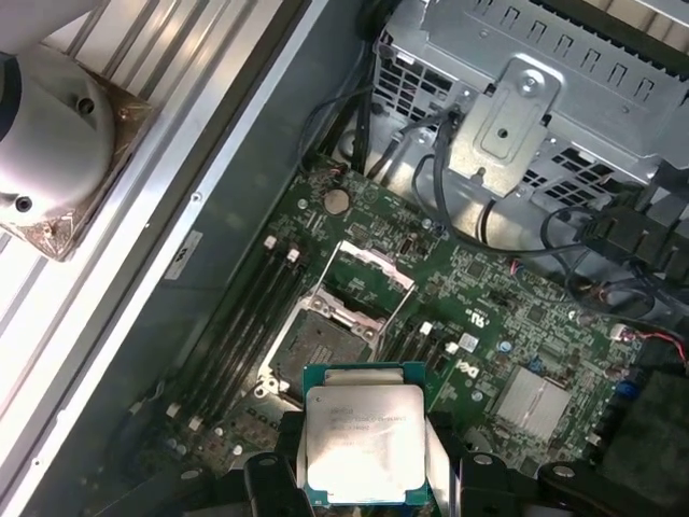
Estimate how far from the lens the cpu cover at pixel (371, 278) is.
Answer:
34.0cm
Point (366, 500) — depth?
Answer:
15.5cm
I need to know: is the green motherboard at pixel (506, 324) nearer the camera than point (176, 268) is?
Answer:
nope
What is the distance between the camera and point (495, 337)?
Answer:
33.5cm
